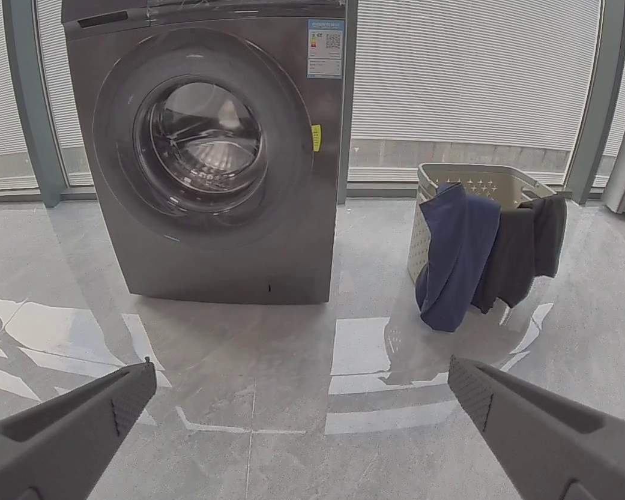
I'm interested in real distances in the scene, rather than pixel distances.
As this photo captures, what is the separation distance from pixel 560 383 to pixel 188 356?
930 millimetres

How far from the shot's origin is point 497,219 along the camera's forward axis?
673mm

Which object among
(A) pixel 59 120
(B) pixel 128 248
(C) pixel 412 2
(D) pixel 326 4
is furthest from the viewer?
(A) pixel 59 120

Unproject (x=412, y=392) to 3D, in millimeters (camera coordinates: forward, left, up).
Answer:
(669, -224, -324)

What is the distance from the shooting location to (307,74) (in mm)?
529

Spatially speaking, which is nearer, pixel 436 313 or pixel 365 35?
pixel 436 313

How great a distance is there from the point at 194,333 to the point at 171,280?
0.161m

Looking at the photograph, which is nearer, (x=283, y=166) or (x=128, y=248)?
(x=283, y=166)

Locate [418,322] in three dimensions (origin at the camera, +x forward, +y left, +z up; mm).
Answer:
(843, -292, -204)

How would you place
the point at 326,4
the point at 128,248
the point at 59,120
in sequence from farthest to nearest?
the point at 59,120 > the point at 128,248 > the point at 326,4

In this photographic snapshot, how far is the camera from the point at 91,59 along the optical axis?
0.475 meters

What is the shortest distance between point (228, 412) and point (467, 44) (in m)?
1.643

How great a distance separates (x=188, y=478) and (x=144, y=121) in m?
0.713

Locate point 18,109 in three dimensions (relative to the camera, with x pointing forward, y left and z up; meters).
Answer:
(1.006, 1.381, 0.617)

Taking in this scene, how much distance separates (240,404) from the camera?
0.635m

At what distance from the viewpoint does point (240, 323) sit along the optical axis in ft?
2.702

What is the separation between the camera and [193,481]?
1.615 ft

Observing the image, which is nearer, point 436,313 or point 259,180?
point 259,180

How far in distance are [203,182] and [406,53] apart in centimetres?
110.4

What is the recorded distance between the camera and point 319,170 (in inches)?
25.44

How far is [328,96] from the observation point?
556 mm

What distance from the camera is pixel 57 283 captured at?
87.9cm

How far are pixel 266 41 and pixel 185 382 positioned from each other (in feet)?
2.426
